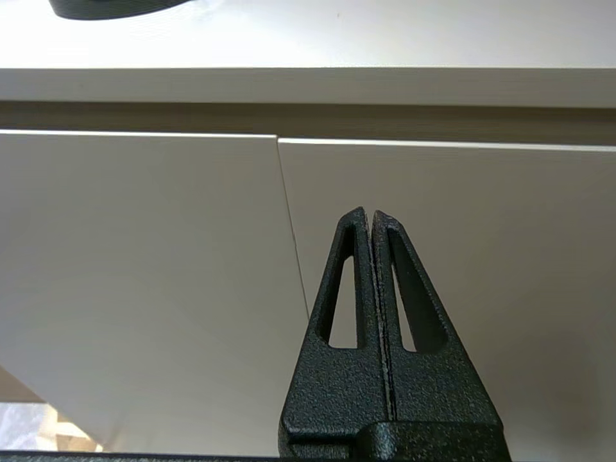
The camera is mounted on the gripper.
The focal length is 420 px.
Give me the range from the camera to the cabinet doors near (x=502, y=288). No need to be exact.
Looks like 36 centimeters.
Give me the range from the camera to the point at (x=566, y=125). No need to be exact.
Looks like 26 centimeters.
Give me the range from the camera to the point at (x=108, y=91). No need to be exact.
Looks like 30 centimeters.
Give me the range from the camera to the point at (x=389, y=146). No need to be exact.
Looks like 28 centimeters.
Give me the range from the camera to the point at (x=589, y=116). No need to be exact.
Looks like 25 centimeters.
